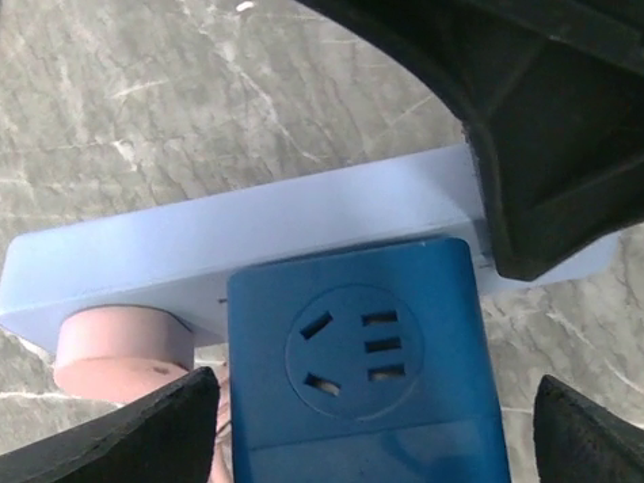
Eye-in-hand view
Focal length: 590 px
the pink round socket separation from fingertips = 2.6 inches.
